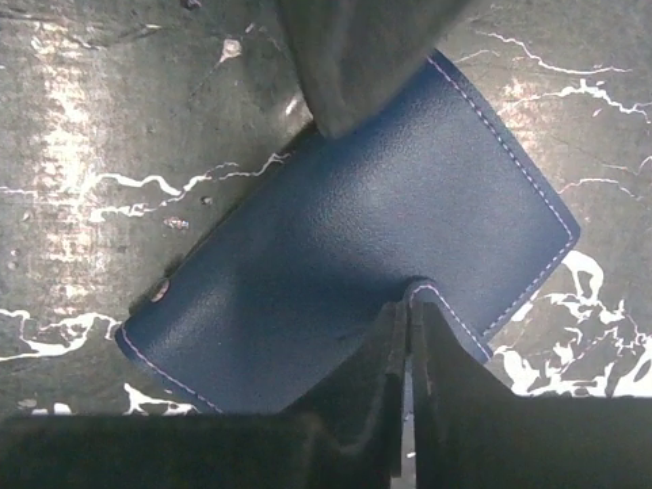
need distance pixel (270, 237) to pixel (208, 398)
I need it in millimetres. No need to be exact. The distance separating pixel (270, 237) and pixel (208, 398) is roughly 44 millimeters.
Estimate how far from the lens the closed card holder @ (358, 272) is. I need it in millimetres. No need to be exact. In this image, the depth of the closed card holder @ (358, 272) is roughly 152 millimeters.
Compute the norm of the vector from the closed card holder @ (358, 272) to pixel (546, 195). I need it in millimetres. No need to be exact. The segment joining the closed card holder @ (358, 272) and pixel (546, 195) has a length of 56 millimeters.
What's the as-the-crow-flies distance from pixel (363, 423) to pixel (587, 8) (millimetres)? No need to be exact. Measured point to point, pixel (363, 423) and pixel (587, 8) are 141 millimeters apart.
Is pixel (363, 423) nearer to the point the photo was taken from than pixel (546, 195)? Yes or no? Yes.
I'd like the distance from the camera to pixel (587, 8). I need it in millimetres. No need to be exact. In camera coordinates, pixel (587, 8) has a depth of 157 millimeters.
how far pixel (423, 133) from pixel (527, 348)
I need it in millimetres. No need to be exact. In the real scene, pixel (423, 133) and pixel (527, 348) are separated by 83 millimeters, point to point.
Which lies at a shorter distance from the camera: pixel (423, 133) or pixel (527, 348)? In the depth comparison of pixel (423, 133) and pixel (527, 348), the closer one is pixel (423, 133).
